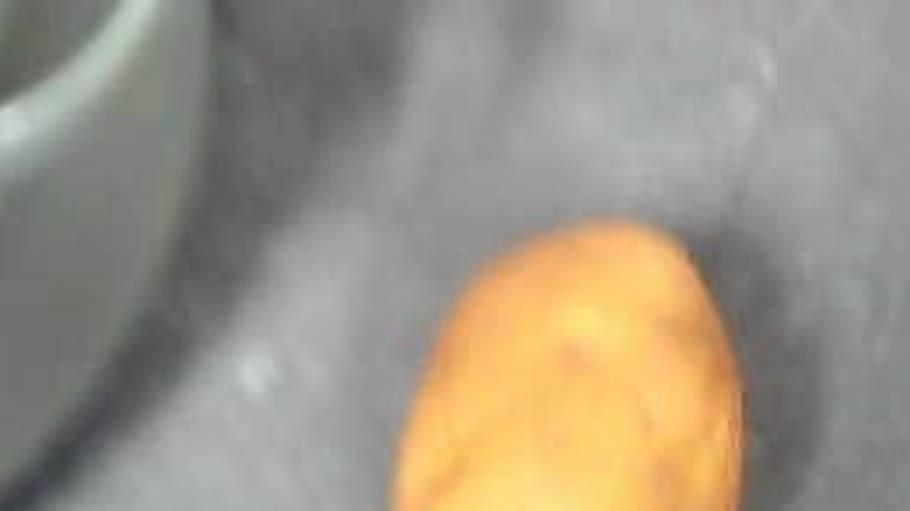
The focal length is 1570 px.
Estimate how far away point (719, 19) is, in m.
0.351
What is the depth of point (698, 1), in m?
0.354
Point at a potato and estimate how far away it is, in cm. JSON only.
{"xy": [572, 477], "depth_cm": 26.9}
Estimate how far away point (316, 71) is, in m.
0.374
